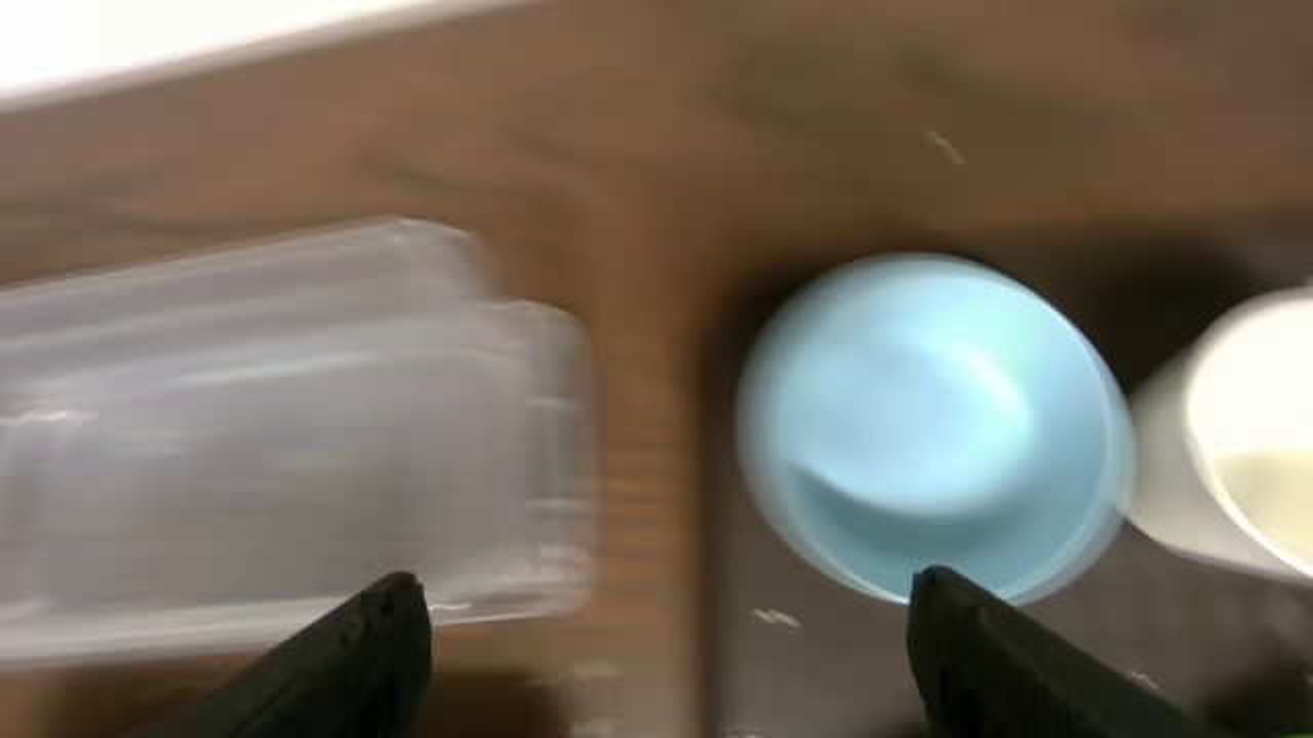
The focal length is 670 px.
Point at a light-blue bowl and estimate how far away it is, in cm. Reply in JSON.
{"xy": [936, 427], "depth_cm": 28.1}
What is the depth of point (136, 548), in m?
0.348
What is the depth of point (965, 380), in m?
0.281
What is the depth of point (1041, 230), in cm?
30.5
